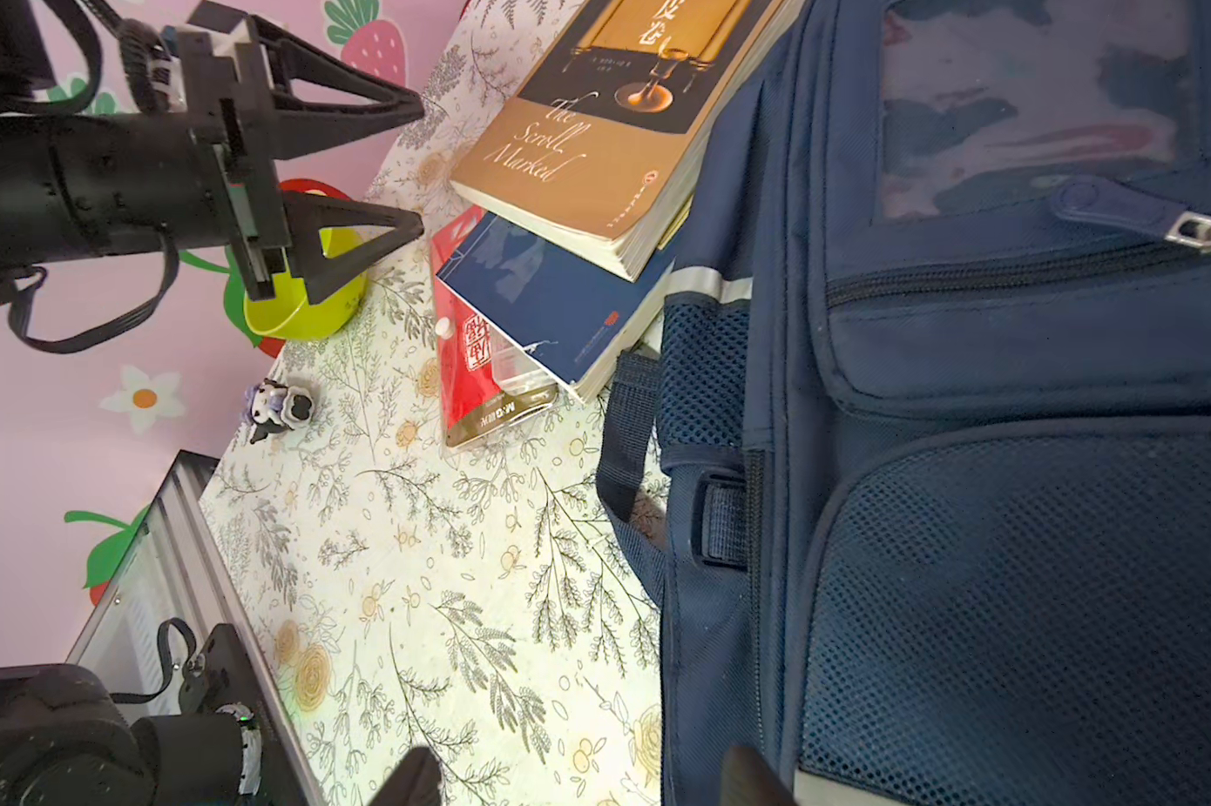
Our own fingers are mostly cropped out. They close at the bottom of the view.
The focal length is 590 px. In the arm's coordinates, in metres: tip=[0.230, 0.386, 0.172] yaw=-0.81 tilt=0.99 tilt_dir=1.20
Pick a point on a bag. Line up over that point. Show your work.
Bag: at (1034, 582)
Going straight down, the gripper lands at: (752, 747)
Error right in the image ≈ 0.073 m
Error up in the image ≈ 0.035 m
Image right, in the arm's axes = (cos(yaw), sin(yaw)) = (cos(-0.81), sin(-0.81)) = (0.689, -0.724)
Image up, in the arm's axes = (-sin(yaw), cos(yaw)) = (0.724, 0.689)
Move = error right × image right + error up × image up = 0.073 × (0.689, -0.724) + 0.035 × (0.724, 0.689) = (0.076, -0.029) m
Goal = tip + move = (0.230, 0.386) + (0.076, -0.029) = (0.306, 0.357) m
Length of the move = √(0.076² + (-0.029)²) = 0.081 m
Lined up before moving (within 0.02 m)? 0.081 ≥ 0.02, so no
